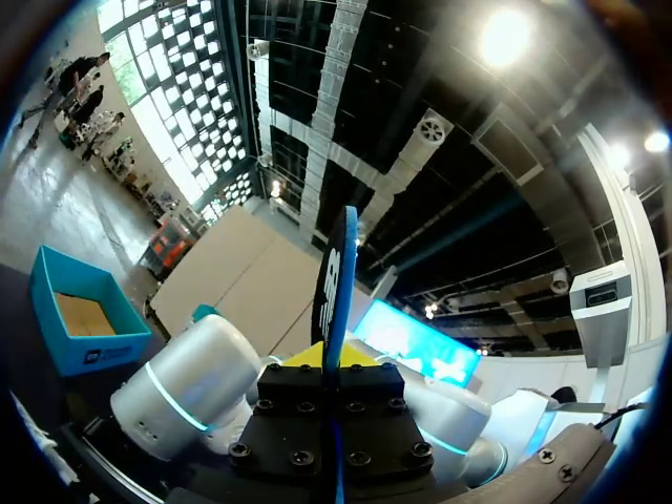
> Say which is more distant from the camera: the spot at pixel (176, 394) or the spot at pixel (390, 163).
spot at pixel (390, 163)
> How much distance lies between the spot at pixel (290, 348) and the spot at pixel (431, 219), point to point (feet)? Just the number.
17.7
> What depth would a depth sensor at the camera report for the spot at pixel (246, 125) (feet)? Just the number.
22.4
> Tell me the distance from the camera to the spot at pixel (431, 219). [feet] Just the number.
19.2
> Any idea how far the spot at pixel (176, 394) is from the spot at pixel (246, 125) (feet)? Just the number.
29.5
